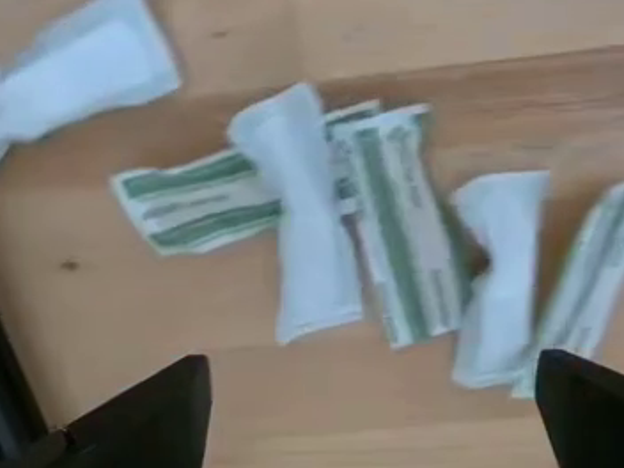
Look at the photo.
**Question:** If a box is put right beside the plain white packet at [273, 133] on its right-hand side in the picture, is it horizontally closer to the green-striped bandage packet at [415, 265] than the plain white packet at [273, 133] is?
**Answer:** yes

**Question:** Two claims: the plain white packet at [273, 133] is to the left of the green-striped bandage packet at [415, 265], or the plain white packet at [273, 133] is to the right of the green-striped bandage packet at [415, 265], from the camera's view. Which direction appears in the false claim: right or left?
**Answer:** right

